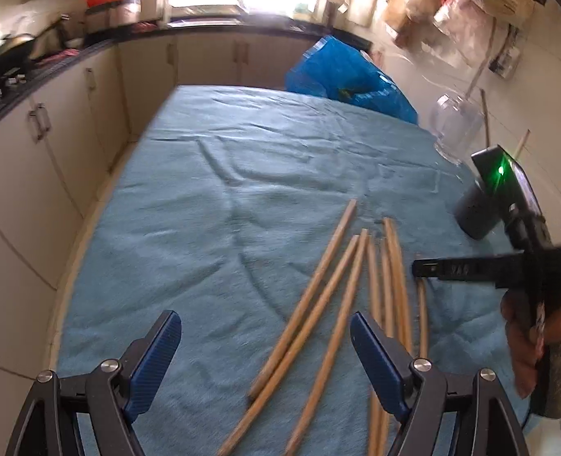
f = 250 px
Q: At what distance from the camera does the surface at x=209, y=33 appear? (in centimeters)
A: Approximately 100.6cm.
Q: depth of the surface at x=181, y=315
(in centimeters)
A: Approximately 17.5cm.
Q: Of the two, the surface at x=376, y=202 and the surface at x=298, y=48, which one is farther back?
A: The surface at x=298, y=48.
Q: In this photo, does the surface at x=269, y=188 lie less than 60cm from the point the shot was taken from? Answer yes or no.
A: Yes.
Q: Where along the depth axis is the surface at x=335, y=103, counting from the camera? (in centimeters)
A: Approximately 50.8cm.
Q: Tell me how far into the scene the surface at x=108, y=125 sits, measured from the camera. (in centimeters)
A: Approximately 108.7cm.
